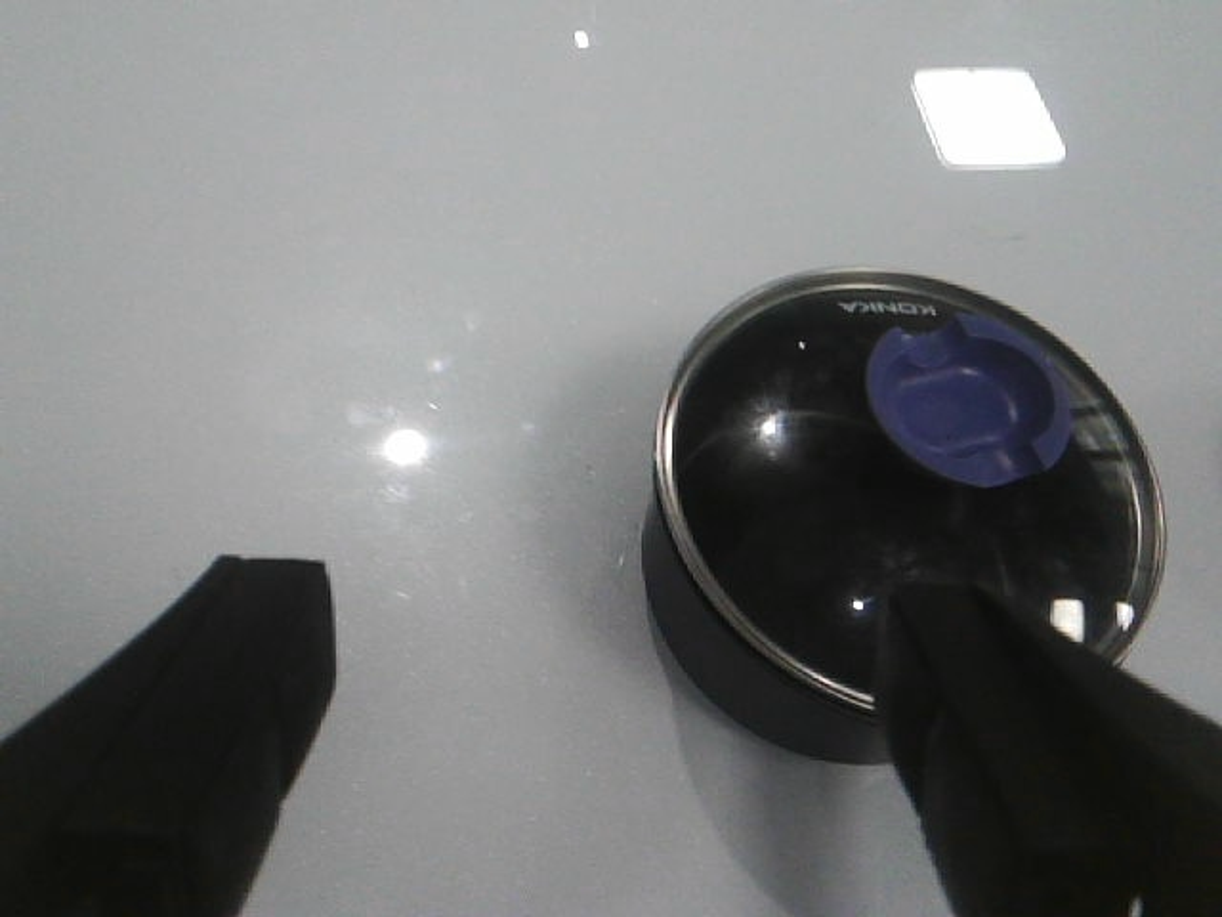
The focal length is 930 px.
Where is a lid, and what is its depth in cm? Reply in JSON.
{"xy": [863, 478], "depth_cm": 30.6}
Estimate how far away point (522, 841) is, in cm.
33.4
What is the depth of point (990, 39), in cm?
59.2
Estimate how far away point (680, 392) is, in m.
0.332
